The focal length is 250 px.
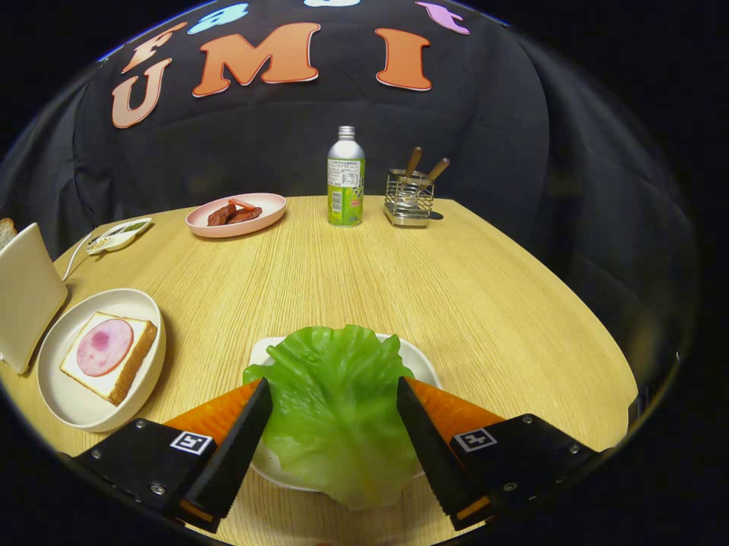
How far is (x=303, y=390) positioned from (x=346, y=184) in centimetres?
36.4

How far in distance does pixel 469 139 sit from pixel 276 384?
820 mm

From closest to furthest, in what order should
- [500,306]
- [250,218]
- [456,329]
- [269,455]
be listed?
[269,455] → [456,329] → [500,306] → [250,218]

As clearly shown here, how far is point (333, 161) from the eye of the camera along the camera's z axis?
1.225ft

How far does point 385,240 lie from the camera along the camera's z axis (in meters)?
0.414

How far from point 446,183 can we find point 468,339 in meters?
0.643

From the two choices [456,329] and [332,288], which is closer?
[456,329]

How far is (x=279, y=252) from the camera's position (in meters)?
0.355

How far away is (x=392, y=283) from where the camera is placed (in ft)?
0.985

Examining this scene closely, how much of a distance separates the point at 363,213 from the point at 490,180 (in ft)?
1.464

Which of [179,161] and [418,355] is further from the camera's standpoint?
[179,161]

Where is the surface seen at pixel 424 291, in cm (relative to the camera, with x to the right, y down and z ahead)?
(7.2, 2.5, 29.0)

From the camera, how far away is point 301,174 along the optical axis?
25.43 inches

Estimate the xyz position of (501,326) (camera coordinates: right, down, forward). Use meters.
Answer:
(0.153, 0.065, 0.239)

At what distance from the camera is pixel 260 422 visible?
103 millimetres

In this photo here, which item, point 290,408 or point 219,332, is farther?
point 219,332

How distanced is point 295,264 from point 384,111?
0.572 m

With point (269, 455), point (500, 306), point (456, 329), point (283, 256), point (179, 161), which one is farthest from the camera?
point (179, 161)

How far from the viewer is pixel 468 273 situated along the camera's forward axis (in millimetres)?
334

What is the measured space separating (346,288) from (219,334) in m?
0.151

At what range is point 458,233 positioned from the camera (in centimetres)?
45.6

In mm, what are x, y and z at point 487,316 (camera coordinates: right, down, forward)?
(140, 54, 253)

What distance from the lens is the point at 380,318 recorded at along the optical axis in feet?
0.798
